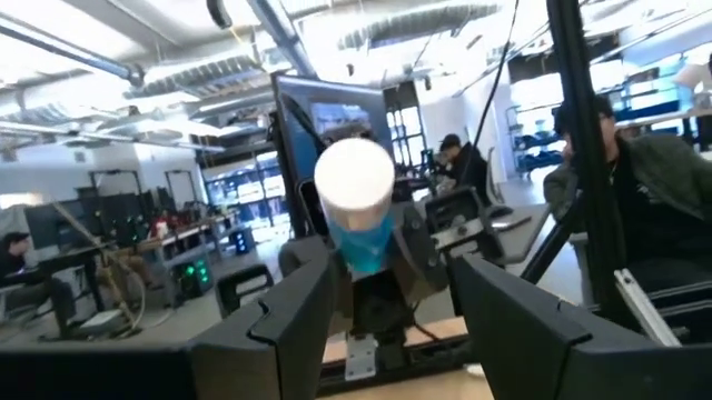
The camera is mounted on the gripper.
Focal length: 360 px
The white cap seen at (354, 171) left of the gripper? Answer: yep
